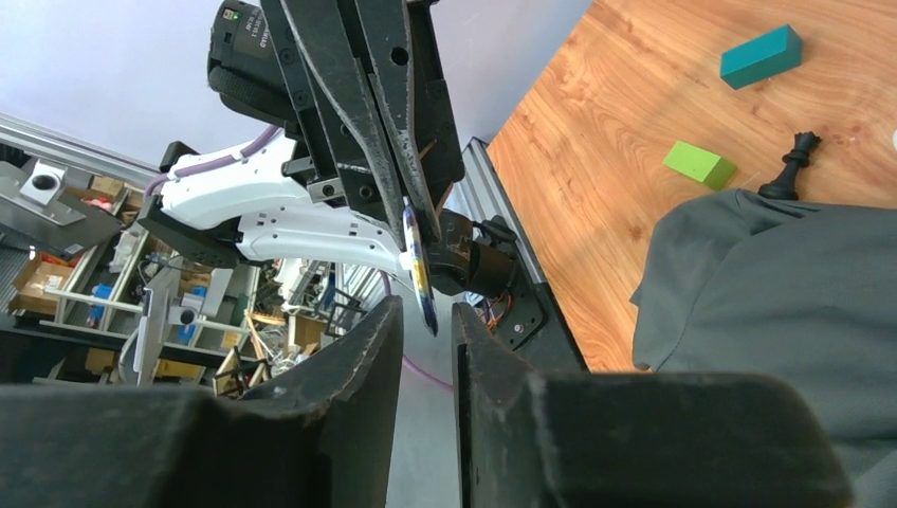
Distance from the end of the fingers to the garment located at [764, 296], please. 25.7 cm
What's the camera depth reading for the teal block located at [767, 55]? 35.8 cm
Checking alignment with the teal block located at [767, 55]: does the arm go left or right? right
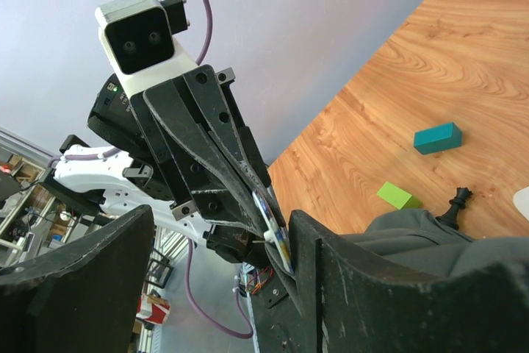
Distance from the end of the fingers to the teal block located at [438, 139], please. 39.0 cm
